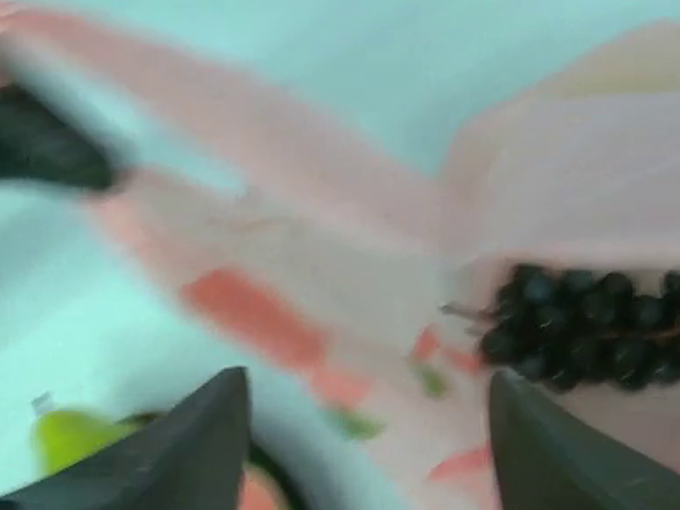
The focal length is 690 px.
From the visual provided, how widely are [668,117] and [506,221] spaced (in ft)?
0.34

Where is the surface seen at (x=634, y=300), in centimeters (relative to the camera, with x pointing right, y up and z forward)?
(14.4, -2.3, 32.8)

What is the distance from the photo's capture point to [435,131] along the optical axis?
42.6 cm

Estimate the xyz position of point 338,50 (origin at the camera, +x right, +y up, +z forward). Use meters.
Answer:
(-0.002, 0.137, 0.474)

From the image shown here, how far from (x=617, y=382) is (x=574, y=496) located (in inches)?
10.28

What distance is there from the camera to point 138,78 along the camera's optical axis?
0.558ft

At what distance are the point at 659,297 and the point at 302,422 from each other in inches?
8.14

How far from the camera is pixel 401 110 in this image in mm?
440

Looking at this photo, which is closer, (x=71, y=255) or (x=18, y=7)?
(x=18, y=7)

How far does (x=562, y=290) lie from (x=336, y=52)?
233 millimetres

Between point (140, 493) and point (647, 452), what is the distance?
293 millimetres

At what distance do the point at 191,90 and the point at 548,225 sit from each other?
24.8 centimetres

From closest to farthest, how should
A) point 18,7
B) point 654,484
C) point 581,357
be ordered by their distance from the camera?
point 654,484 → point 18,7 → point 581,357

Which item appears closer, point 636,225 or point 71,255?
point 636,225

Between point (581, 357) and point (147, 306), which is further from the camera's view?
point (147, 306)

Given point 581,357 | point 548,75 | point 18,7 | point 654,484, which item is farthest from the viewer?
point 548,75

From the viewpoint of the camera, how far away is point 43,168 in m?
0.19

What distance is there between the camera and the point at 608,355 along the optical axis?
318 millimetres

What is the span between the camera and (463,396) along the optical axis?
360mm

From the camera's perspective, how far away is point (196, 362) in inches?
17.21

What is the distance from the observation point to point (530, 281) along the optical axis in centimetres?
34.9

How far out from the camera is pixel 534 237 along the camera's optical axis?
0.37 meters

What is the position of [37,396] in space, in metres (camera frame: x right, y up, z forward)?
(-0.213, -0.100, 0.481)
